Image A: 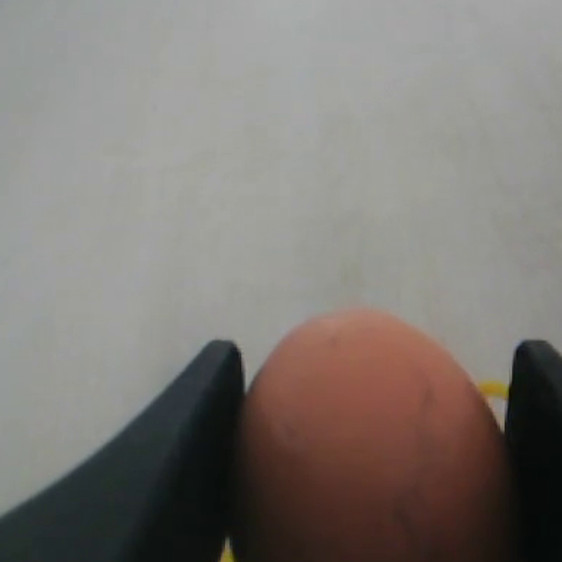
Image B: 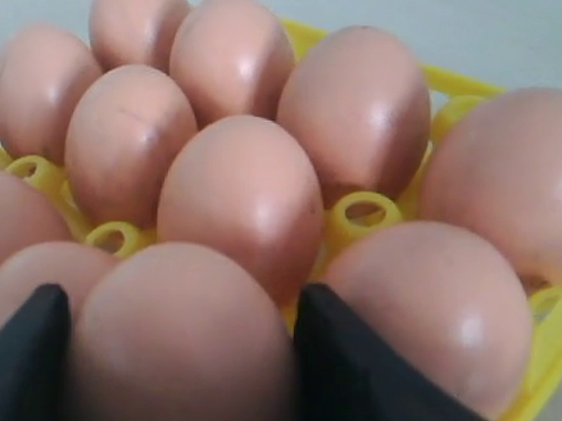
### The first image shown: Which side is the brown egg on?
right

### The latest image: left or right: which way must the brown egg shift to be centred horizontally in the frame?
right

